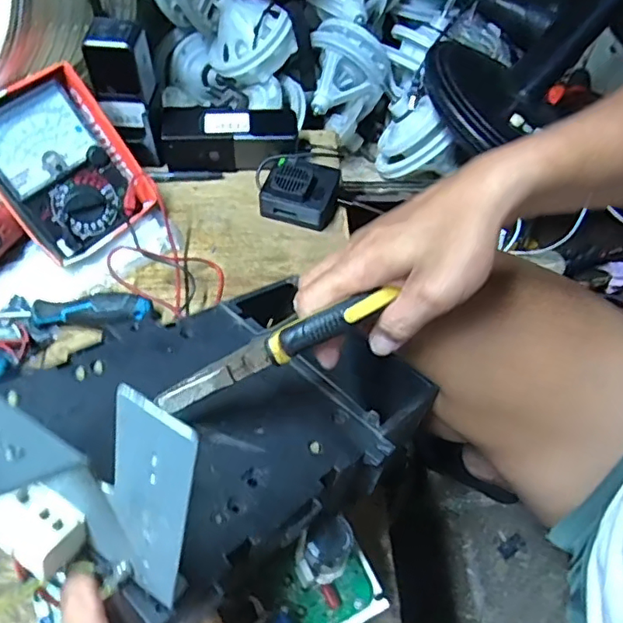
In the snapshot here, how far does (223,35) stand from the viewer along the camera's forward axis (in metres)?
0.81

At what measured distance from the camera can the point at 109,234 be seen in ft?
1.96

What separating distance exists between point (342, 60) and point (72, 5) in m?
0.39

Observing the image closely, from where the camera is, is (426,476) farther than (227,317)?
Yes

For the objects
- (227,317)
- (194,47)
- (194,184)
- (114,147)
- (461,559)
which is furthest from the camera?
(194,47)

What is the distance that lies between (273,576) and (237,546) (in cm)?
12.3

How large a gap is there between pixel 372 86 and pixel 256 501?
71.3 centimetres

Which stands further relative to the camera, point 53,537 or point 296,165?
point 296,165

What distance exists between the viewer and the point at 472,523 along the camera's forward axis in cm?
79.7

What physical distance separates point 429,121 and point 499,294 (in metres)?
0.47

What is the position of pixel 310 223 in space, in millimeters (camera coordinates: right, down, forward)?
(-1, -100, 641)

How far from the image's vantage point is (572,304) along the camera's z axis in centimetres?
45.1

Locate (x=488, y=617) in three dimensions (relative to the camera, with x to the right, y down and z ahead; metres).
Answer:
(0.229, 0.397, 0.734)

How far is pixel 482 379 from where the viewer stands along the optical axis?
1.438ft

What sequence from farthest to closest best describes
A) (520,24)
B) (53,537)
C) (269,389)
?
(520,24)
(269,389)
(53,537)

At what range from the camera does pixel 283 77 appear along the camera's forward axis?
2.835 feet

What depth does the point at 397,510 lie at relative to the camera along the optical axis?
797 millimetres

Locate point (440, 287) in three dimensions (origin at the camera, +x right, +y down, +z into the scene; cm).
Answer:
(7.3, -1.4, 32.4)

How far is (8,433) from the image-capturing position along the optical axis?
21.8cm

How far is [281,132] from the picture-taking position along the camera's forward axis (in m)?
0.66

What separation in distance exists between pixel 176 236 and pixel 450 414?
0.36 metres

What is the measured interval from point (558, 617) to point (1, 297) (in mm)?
769

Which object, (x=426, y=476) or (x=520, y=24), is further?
(x=520, y=24)
